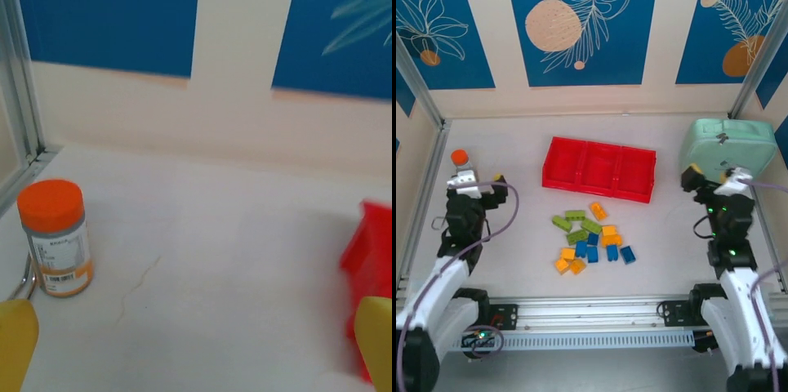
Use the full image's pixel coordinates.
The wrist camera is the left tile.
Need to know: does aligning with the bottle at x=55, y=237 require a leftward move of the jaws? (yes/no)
Yes.
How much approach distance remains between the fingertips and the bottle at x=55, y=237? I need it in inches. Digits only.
6
